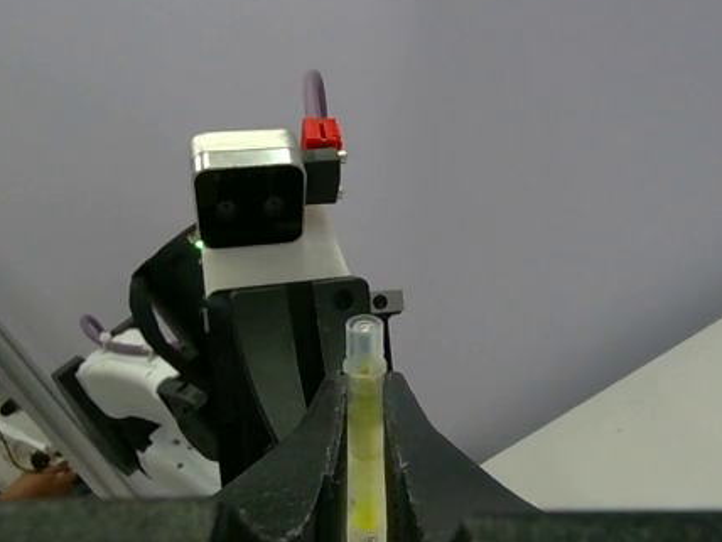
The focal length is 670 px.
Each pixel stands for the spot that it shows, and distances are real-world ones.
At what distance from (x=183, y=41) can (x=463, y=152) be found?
315mm

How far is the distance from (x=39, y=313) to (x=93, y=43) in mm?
293

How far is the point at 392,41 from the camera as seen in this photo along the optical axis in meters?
0.701

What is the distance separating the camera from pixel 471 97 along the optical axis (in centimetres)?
72.3

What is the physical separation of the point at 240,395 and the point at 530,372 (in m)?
0.626

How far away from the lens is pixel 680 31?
28.63 inches

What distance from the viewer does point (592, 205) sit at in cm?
76.4

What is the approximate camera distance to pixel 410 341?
2.571 ft

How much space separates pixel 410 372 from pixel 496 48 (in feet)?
1.240

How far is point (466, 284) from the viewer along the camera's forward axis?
77.3 cm

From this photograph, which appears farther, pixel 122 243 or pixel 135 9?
pixel 122 243

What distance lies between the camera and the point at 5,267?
2.346ft

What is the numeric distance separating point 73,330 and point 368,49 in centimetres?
44.4

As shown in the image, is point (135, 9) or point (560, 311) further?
point (560, 311)

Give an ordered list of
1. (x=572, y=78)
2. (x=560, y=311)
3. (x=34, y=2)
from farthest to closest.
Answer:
(x=560, y=311), (x=572, y=78), (x=34, y=2)

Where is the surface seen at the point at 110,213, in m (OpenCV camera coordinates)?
(-0.266, -0.061, 0.712)

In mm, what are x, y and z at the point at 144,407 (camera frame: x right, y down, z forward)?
(-157, 99, 479)

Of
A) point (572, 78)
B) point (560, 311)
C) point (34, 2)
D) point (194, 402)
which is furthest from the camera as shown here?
point (560, 311)

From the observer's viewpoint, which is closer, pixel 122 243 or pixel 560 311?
pixel 122 243

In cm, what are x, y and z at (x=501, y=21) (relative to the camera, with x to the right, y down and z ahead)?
(15.0, -26.5, 70.8)

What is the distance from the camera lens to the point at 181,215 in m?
0.719

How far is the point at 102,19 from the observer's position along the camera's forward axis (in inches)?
26.21

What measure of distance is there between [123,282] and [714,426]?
2.049 feet
